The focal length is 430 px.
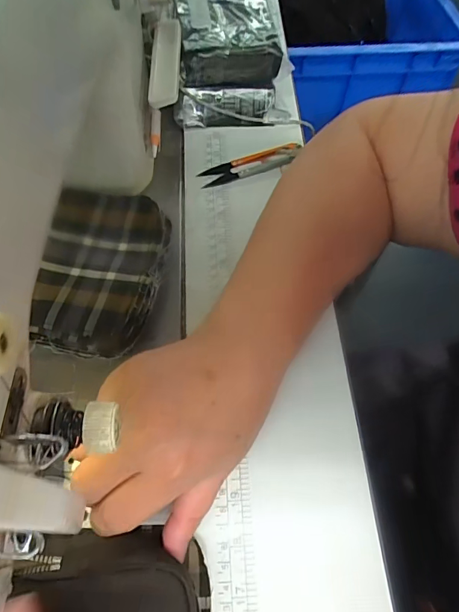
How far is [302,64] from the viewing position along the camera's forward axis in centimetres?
57.4

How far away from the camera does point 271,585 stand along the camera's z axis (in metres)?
0.250

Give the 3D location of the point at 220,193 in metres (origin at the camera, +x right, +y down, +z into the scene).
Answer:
(-0.008, -0.102, 0.386)

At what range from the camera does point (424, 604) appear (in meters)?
0.369

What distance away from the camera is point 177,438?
0.217 meters

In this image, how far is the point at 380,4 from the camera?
2.287 feet

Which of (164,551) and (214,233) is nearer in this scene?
(164,551)

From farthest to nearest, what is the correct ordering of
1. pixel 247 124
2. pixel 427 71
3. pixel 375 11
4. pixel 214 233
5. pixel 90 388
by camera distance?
pixel 375 11
pixel 427 71
pixel 247 124
pixel 214 233
pixel 90 388

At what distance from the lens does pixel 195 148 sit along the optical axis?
0.409 m

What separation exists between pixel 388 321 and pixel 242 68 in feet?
0.992

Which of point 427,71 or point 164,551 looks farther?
point 427,71

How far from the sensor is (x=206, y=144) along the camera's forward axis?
407 millimetres

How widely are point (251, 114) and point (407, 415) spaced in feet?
1.108

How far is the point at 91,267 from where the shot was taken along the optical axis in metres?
0.317

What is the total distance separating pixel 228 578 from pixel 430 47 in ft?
2.336

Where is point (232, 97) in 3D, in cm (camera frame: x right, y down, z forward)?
(0.3, -19.8, 40.7)

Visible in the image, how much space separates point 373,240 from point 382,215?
2.0cm

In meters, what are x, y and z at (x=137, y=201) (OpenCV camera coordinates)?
(-0.070, -0.079, 0.324)

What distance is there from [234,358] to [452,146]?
0.633 feet

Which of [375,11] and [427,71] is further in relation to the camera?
[375,11]

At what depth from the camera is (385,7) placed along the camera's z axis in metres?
0.725

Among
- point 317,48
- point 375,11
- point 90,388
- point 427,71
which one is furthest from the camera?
point 375,11

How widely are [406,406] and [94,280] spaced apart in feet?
1.079
